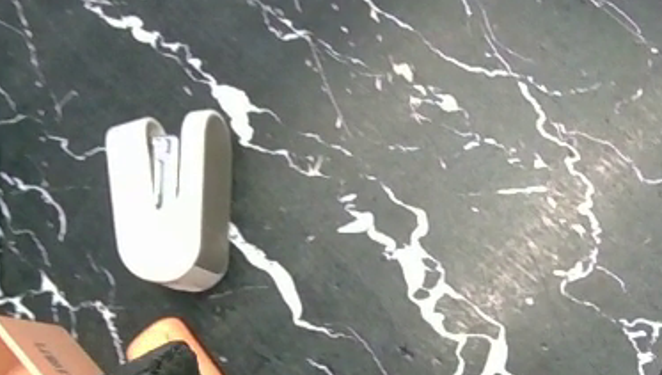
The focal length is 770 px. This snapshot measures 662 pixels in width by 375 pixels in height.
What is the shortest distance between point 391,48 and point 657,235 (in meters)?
0.125

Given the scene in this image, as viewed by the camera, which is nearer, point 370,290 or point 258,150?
point 370,290

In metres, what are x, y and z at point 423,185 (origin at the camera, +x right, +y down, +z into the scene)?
(0.035, 0.000, 0.289)

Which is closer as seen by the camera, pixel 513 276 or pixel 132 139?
pixel 513 276

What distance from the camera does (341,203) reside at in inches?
11.63

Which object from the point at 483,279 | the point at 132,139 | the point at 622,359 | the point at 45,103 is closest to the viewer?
the point at 622,359

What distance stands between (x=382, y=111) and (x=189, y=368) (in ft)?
0.582

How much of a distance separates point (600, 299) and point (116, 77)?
0.213 metres

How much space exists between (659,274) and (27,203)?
249mm

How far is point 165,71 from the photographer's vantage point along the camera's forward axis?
329mm

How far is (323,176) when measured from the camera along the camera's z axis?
30.0cm

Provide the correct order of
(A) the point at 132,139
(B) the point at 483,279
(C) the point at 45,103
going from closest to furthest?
1. (B) the point at 483,279
2. (A) the point at 132,139
3. (C) the point at 45,103

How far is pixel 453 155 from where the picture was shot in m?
0.289

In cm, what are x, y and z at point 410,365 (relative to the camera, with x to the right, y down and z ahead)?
(2.9, 6.4, 27.2)

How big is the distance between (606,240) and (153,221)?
0.533ft

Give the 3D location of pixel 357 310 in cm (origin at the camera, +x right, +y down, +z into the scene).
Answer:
(1.0, 4.5, 28.3)

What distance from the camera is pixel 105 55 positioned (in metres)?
0.338

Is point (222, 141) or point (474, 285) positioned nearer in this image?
point (474, 285)

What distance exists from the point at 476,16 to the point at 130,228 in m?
0.152

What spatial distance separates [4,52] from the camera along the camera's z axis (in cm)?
35.1

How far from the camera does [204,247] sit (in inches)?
11.05

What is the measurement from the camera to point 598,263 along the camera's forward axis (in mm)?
265

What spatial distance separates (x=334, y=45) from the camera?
31.4 cm
